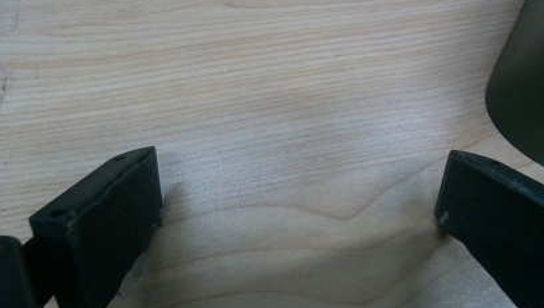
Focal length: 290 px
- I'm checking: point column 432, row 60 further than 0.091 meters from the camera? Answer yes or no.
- Yes
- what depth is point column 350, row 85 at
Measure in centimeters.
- The depth is 14.6 centimeters.
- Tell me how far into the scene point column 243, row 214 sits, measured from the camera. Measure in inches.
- It's 5.0 inches away.
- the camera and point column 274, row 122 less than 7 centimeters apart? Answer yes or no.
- No
